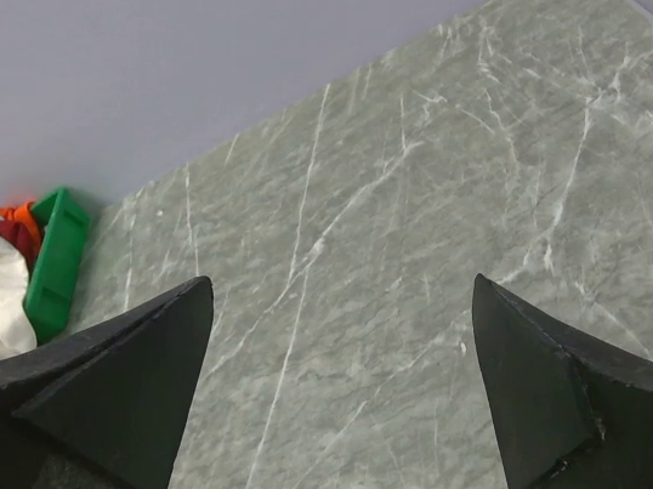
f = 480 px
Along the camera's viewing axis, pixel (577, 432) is 75 mm out.
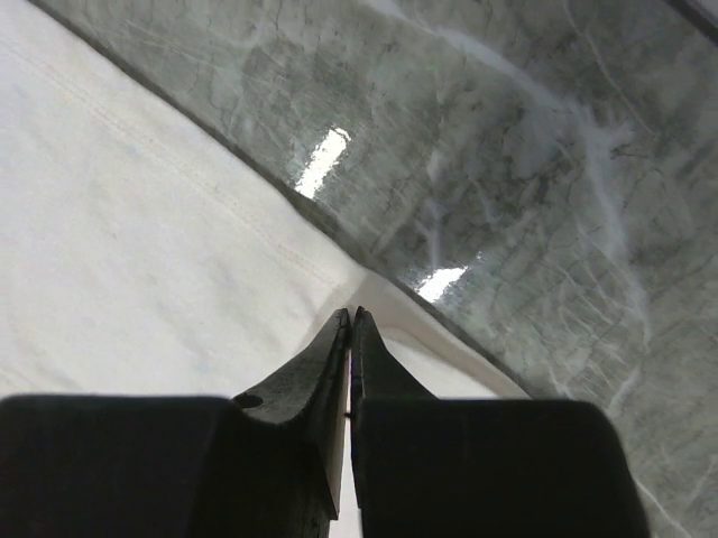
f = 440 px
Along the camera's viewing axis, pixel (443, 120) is 130 mm out.
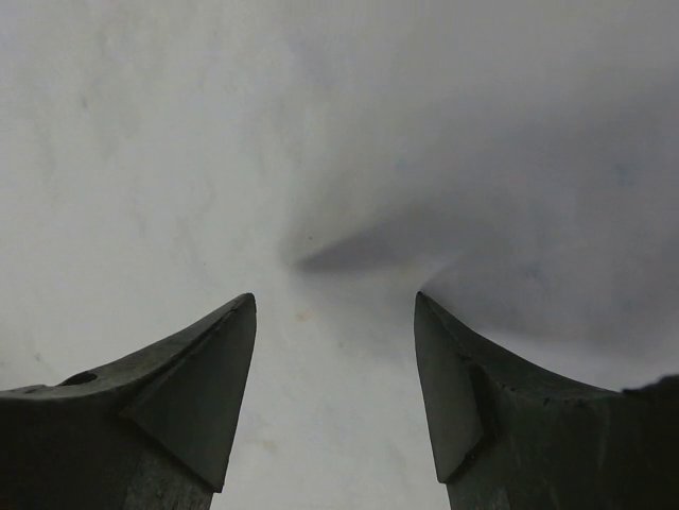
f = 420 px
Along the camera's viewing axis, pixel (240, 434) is 228 mm out.
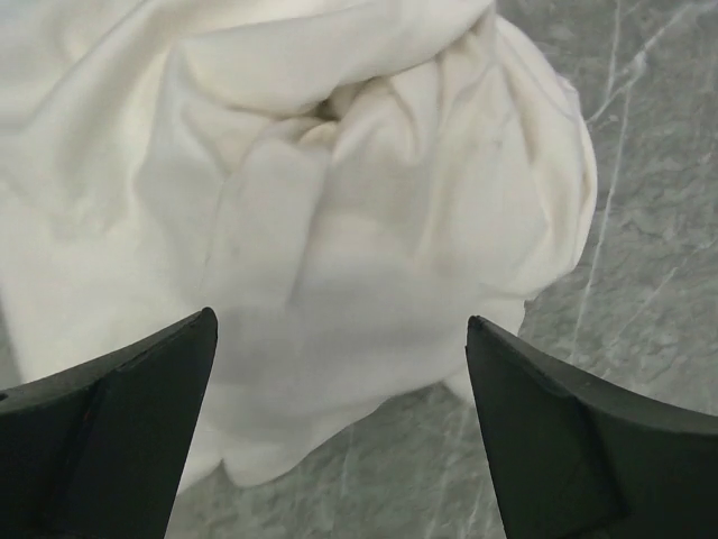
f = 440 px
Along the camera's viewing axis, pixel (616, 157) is 338 mm out.
